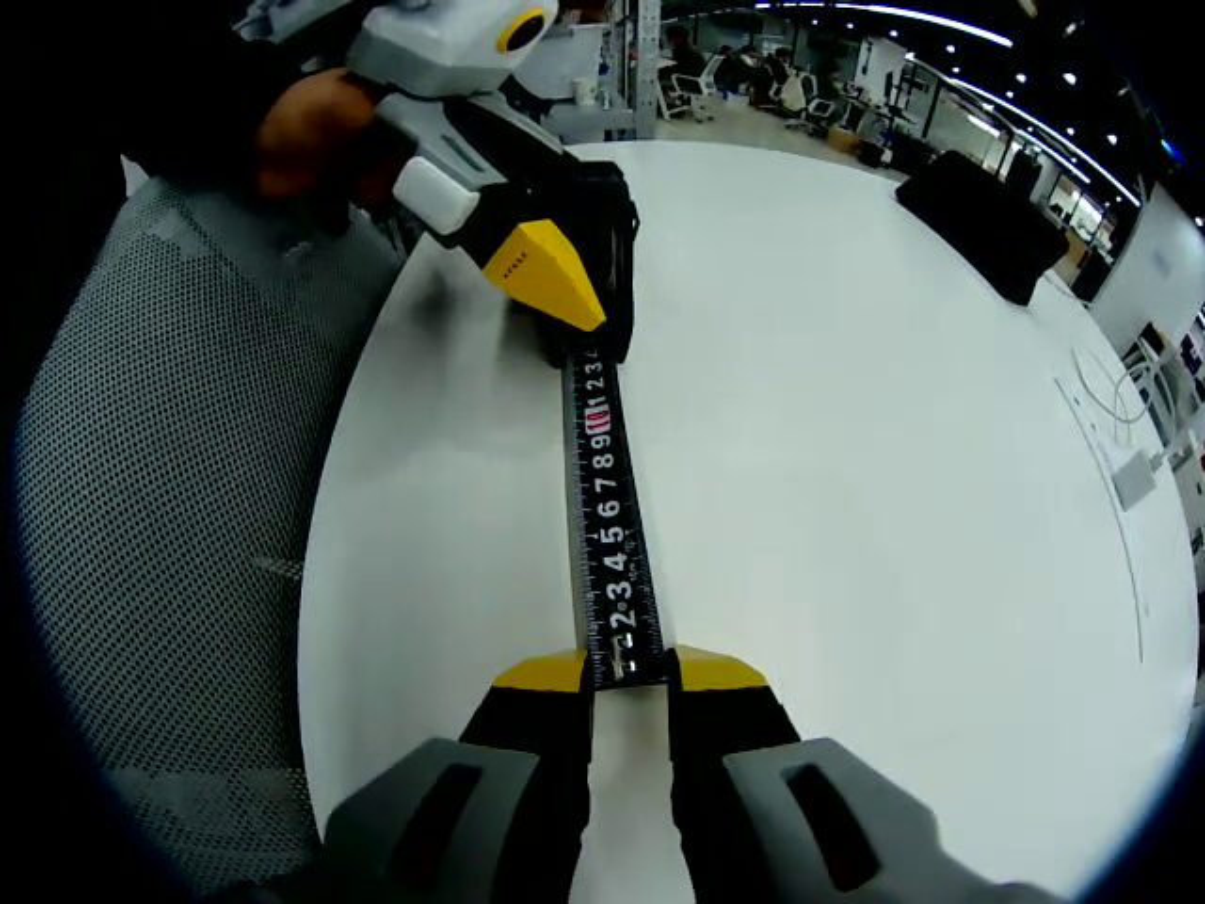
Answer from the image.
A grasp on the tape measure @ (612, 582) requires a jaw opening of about 0.023 metres.
